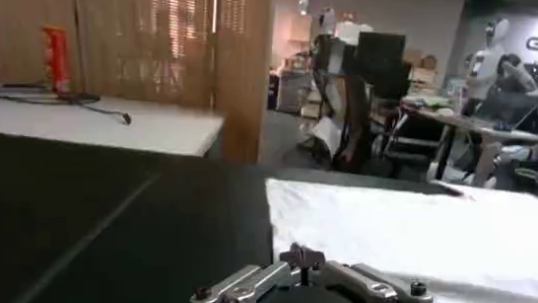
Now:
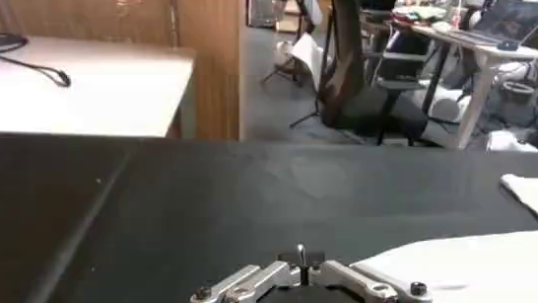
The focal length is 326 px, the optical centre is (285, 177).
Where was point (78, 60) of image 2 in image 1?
[136, 112]
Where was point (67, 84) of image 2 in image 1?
[128, 123]
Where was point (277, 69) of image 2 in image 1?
[298, 147]
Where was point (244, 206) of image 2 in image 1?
[251, 196]
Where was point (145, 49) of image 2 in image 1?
[187, 109]
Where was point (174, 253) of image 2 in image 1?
[198, 212]
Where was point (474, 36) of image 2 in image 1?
[474, 120]
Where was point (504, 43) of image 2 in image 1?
[498, 125]
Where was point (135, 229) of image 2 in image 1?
[172, 198]
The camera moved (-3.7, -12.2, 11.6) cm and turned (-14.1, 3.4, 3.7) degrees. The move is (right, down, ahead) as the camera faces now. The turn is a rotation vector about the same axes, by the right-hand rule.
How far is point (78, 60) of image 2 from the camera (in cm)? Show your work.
In image 1: (136, 112)
Lens distortion: small
With the camera's turn undone = (136, 112) rotated by (14.1, -3.4, -3.7) degrees = (91, 31)
Shift in y = 31 − 60 = -29 px
Pixels from centre = 31 − 177 = -146 px
Depth = (focal length × move down − pixels from centre × move ahead) / shift = (326 × (-12.2) − (-146) × 11.6) / (-29) = (-3977.2 − (-1693.6)) / (-29) = -2283.6 / (-29) = 78.7 cm
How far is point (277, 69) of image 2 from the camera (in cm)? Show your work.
In image 1: (298, 147)
Lens distortion: small
With the camera's turn undone = (298, 147) rotated by (14.1, -3.4, -3.7) degrees = (274, 62)
Shift in y = 62 − 69 = -7 px, too small to triangulate
Depth ≈ 374.6 cm
